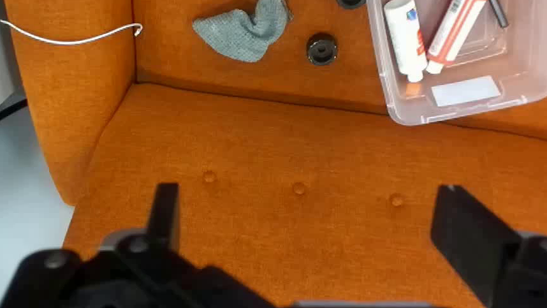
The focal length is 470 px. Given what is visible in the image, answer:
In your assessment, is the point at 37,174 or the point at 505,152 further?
the point at 37,174

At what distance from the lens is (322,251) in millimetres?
848

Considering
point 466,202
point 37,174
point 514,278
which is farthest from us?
point 37,174

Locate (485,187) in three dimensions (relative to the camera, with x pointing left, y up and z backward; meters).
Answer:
(-0.414, -0.066, -0.975)

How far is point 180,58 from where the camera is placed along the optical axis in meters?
0.995

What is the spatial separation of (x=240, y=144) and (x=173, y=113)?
159 mm

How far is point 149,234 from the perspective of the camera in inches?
4.74

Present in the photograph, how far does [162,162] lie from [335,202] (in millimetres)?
342

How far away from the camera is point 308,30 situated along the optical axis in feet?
3.122

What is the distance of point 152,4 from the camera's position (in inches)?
36.27

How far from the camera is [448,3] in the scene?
35.40 inches

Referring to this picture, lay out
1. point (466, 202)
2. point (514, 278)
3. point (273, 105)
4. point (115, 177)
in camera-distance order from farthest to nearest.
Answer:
point (273, 105) > point (115, 177) > point (466, 202) > point (514, 278)

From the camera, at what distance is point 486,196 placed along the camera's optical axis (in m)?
0.960

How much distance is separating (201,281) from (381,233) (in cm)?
82.0

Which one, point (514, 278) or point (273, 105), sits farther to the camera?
point (273, 105)

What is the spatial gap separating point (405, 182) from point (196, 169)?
409mm

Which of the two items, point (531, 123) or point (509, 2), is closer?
point (509, 2)

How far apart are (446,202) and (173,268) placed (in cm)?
9.6

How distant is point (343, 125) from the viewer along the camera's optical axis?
101.5cm

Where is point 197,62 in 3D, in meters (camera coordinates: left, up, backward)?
(0.165, 0.199, -0.997)

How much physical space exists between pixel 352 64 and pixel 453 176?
0.302 metres

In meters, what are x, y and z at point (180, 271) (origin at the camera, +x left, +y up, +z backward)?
(0.020, -0.025, -0.099)

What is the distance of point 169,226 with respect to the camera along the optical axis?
4.87 inches
